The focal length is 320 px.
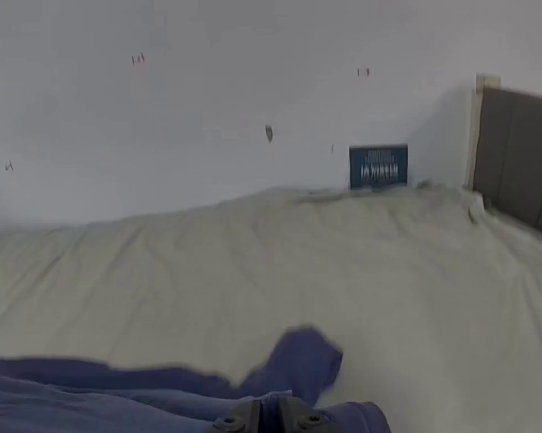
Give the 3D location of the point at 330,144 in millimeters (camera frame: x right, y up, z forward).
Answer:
(167, 206, 882)

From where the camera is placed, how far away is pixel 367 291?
0.451m

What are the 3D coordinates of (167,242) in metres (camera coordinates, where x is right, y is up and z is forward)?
(-0.240, -0.056, 0.706)

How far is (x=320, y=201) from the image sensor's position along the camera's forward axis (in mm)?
818

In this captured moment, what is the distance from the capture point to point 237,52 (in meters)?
0.787

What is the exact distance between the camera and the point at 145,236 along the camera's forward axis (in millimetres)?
752

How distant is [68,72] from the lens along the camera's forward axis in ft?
2.633

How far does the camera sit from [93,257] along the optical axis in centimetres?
69.6

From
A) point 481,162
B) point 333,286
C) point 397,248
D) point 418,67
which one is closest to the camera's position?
point 333,286

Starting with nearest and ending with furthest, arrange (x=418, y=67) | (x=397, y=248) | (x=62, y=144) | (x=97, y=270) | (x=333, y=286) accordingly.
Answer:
(x=333, y=286) → (x=397, y=248) → (x=97, y=270) → (x=418, y=67) → (x=62, y=144)

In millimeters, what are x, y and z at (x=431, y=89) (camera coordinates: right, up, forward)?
(448, 375, 791)

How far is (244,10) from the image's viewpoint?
73.8cm

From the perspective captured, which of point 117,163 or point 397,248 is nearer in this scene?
point 397,248

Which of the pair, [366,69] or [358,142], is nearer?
[366,69]

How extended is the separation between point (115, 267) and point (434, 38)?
100.0 cm

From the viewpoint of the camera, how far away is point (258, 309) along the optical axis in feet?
1.479

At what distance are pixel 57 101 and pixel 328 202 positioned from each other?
2.967 feet

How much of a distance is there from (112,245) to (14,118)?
67.8 centimetres

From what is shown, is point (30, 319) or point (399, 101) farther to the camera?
point (399, 101)

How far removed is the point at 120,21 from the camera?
745mm

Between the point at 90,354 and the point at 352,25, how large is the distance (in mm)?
930

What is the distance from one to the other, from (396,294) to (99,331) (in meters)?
0.474

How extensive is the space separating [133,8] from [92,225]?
676mm
